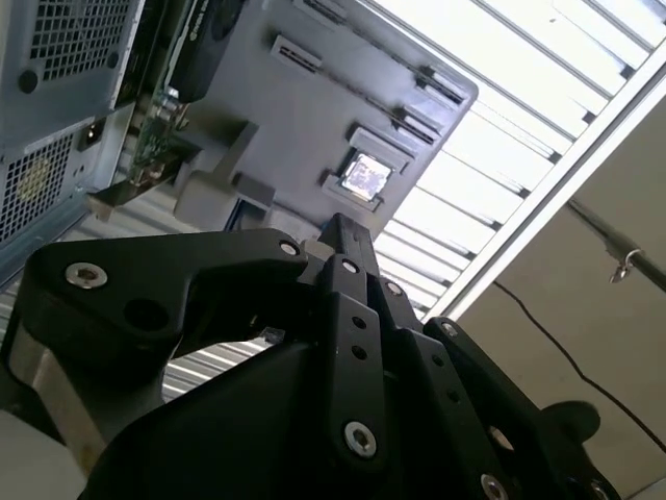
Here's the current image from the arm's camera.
Measured from the camera, the spot at pixel (219, 79) is 13 inches away.
A string stretched from the spot at pixel (641, 22) to the spot at pixel (482, 125) would measure 5 inches.
Going straight from the spot at pixel (248, 209) to the spot at pixel (337, 435) covers 12 inches.
In camera coordinates, the spot at pixel (18, 175) has a depth of 10 inches.
The distance separating the spot at pixel (18, 175) and the spot at pixel (219, 79) is roughly 6 inches.
Measured from the camera, the spot at pixel (248, 209) is 13 inches away.
The range from the camera to the spot at pixel (641, 22) is 12 inches.
